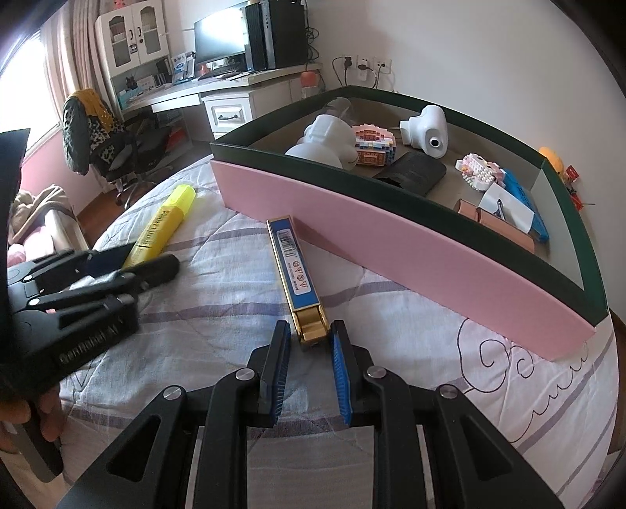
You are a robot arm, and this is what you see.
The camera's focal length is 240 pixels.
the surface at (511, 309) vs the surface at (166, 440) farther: the surface at (511, 309)
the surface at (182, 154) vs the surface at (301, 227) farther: the surface at (182, 154)
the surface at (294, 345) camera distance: 5 in
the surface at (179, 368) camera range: 4 in
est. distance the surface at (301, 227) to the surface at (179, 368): 4 in
